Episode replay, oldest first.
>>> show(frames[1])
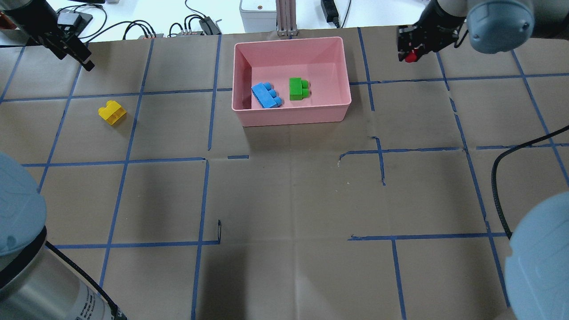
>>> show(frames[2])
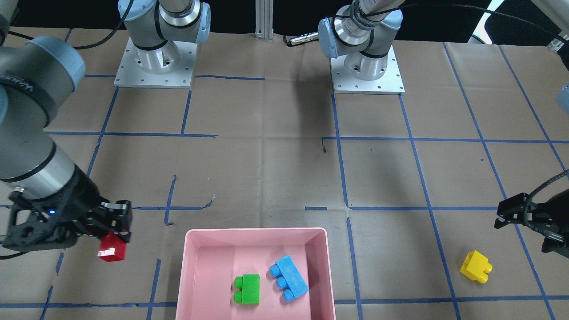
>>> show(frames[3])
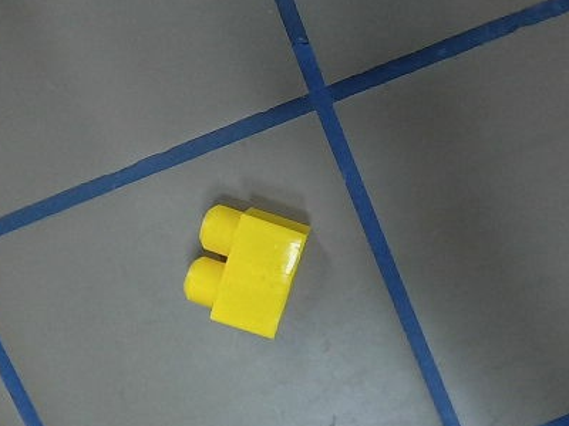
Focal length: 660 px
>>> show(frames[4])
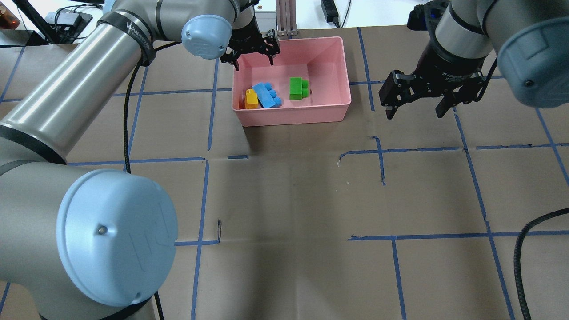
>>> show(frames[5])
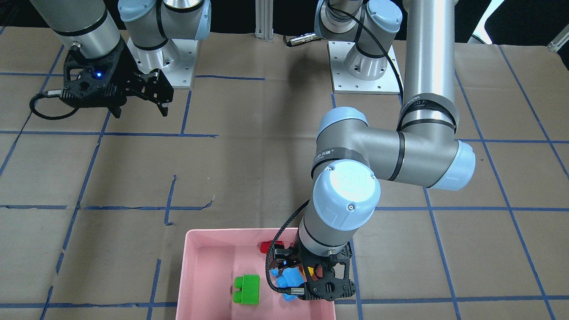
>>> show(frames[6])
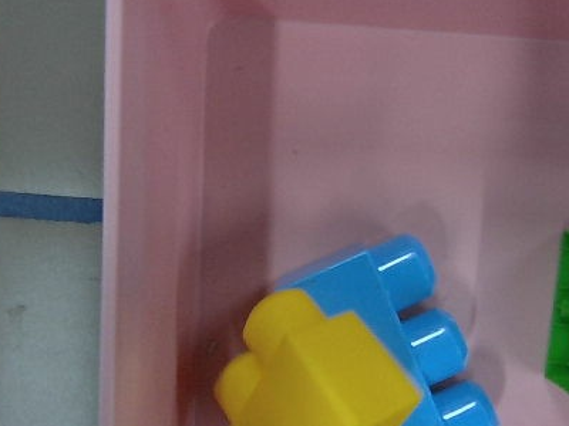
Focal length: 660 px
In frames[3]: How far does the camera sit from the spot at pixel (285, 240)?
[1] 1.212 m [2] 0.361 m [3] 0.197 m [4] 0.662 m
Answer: [2]
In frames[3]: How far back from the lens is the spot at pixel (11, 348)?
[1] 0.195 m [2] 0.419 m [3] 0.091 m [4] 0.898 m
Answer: [2]
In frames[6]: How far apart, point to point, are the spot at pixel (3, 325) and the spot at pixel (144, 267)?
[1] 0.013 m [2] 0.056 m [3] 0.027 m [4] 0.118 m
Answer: [4]
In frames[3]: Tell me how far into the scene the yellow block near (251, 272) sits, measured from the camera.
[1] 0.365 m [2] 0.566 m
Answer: [1]
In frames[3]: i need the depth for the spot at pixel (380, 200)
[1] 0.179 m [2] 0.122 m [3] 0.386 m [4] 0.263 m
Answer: [3]
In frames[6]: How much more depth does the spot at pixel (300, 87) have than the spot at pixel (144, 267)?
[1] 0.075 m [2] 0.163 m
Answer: [1]
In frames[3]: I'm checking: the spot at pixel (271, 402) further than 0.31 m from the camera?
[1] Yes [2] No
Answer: [1]
